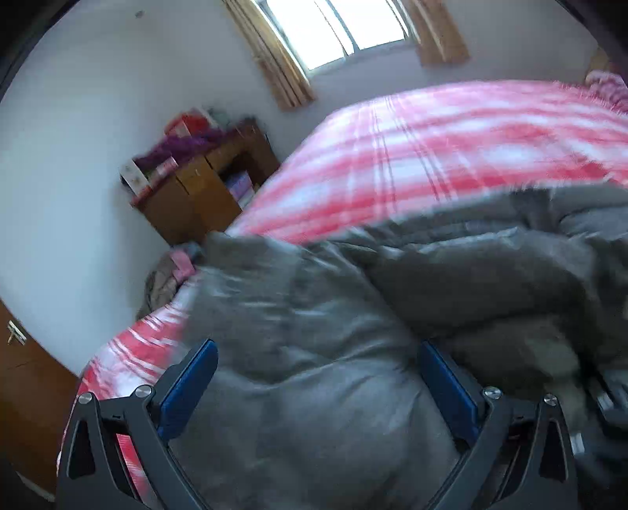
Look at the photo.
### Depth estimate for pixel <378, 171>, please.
Its depth is about 0.315 m.

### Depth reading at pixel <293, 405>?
Estimated at 0.091 m.

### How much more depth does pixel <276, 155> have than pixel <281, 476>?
Something like 2.051 m.

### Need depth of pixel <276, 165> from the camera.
I'd estimate 2.096 m.

